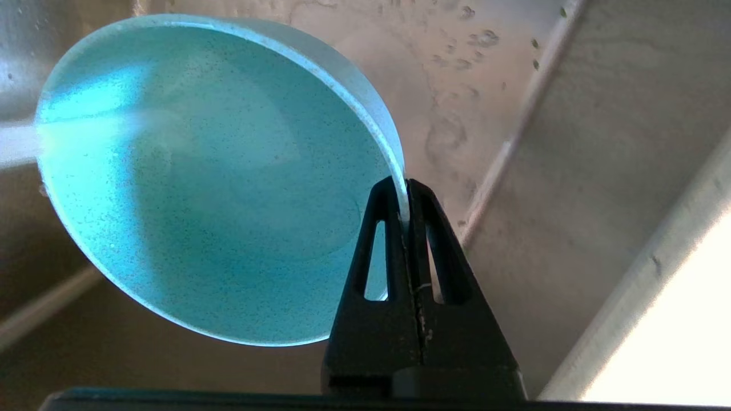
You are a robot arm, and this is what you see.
- Depth estimate for the point at (421, 164), please. [cm] No need to be exact.
- 39 cm
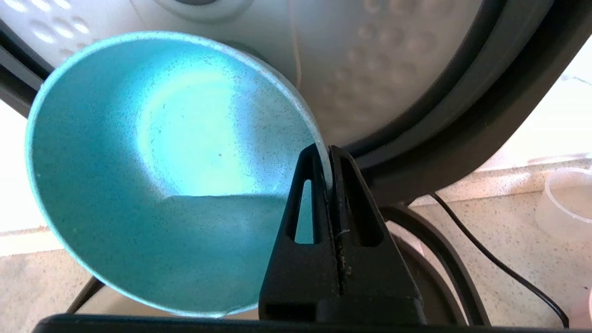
- Depth estimate for the point at (216, 238), please. [cm] No need to be exact.
- 16 cm
